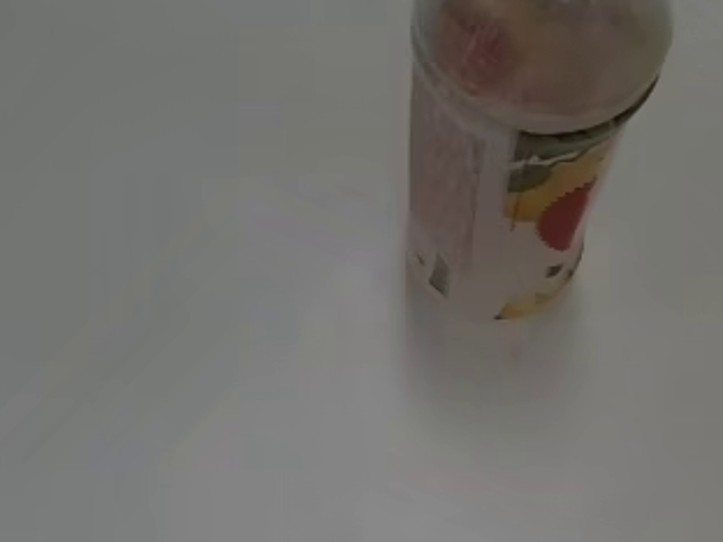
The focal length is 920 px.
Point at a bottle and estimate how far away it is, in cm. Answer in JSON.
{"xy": [531, 40], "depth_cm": 20.8}
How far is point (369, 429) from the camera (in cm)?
33.9
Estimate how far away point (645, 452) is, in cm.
34.6
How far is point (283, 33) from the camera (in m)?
0.398
